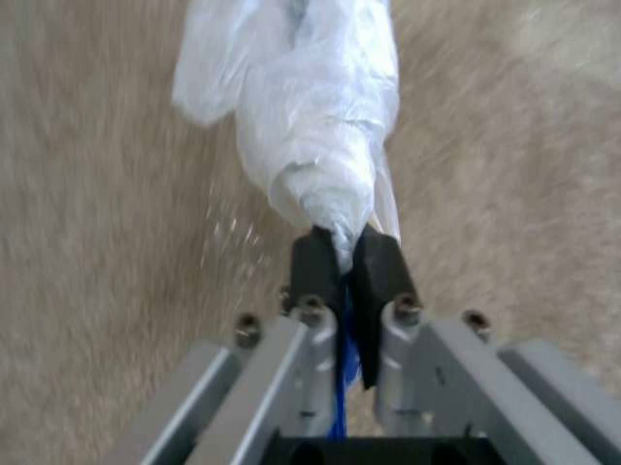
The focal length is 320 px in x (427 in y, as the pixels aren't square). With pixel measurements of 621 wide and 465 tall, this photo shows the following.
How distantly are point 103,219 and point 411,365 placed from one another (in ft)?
0.430

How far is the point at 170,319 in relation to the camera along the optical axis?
0.137m

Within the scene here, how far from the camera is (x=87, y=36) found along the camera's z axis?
144 mm

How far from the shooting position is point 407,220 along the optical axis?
0.553 feet

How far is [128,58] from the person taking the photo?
0.482ft

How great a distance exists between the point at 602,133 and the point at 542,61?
0.179 feet

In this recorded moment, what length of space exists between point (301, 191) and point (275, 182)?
1.1cm

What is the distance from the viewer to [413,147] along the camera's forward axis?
175mm

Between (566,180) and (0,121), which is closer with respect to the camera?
(0,121)

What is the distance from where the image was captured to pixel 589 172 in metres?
0.202

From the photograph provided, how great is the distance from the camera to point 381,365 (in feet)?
0.308

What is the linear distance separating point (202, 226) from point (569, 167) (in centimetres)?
22.0

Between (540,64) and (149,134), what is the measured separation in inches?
9.22

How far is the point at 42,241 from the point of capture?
0.424ft

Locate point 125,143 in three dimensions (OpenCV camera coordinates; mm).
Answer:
(-84, -28, 142)

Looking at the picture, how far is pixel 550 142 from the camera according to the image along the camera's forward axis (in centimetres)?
19.7

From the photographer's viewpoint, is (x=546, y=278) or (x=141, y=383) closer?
(x=141, y=383)

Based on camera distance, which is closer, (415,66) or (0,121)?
(0,121)

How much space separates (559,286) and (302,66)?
178 millimetres

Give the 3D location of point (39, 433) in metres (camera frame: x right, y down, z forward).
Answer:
(-0.106, 0.060, 0.121)

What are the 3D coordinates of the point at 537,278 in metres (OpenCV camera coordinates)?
(0.131, 0.022, 0.183)
